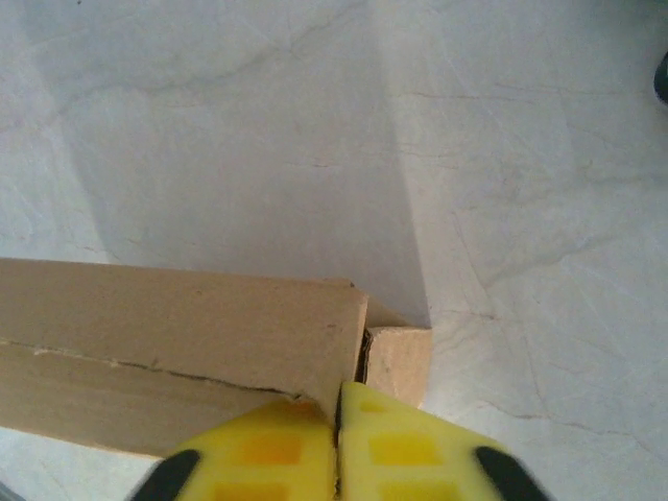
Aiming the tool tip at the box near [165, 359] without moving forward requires 40 mm left and 8 mm up.
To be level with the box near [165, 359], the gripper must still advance 6 mm.
